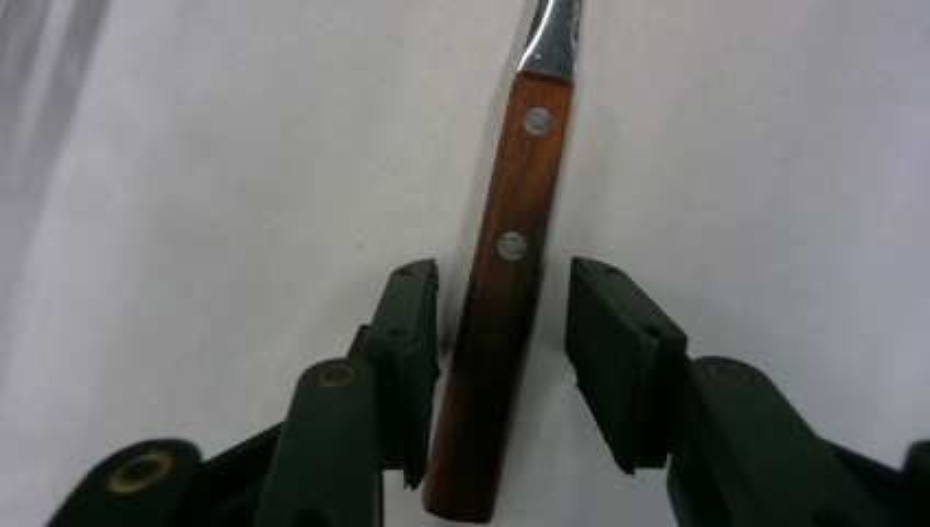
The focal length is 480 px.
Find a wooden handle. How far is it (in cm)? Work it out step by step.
Pixel: (470, 444)
Endpoints: (469, 292), (533, 305)
Span in pixels = sqrt((533 - 469)^2 + (305 - 292)^2) = 65 px
True span: about 1.4 cm
Depth = focal length * true span / span in pixels = 480 * 1.4 / 65 = 10.3 cm
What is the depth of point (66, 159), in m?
0.114
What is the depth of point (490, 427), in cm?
10.4
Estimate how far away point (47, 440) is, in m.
0.116
